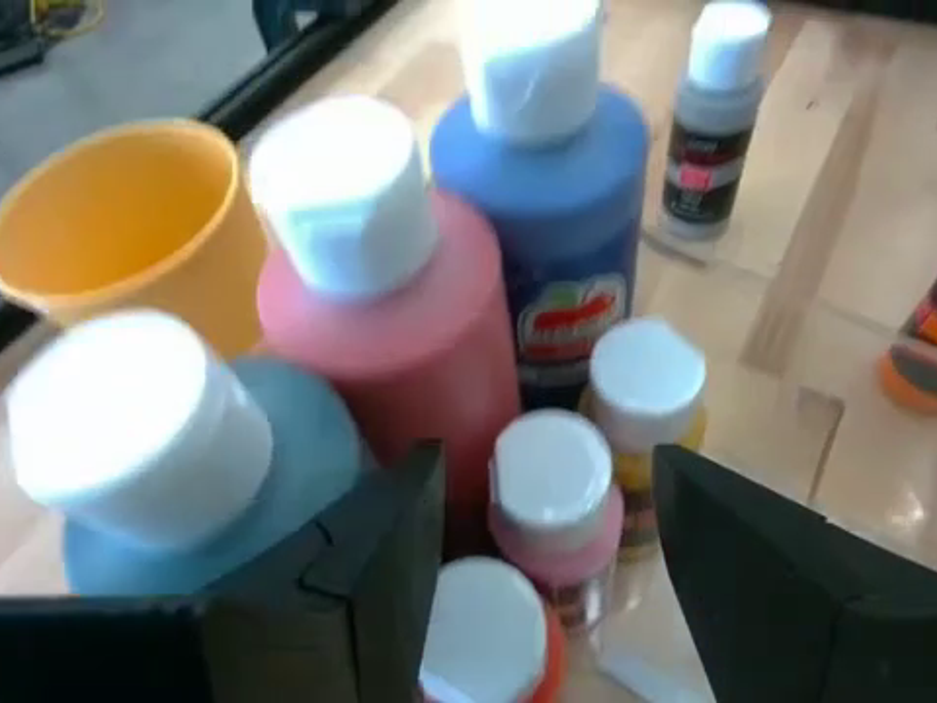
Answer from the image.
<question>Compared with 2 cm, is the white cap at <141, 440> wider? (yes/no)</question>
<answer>Yes</answer>
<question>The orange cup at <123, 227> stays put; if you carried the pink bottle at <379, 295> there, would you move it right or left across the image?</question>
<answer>left</answer>
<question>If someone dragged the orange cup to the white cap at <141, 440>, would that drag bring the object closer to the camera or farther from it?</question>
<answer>closer</answer>
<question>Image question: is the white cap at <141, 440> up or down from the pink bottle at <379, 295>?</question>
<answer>down</answer>
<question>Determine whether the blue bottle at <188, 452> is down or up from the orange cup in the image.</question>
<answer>down</answer>
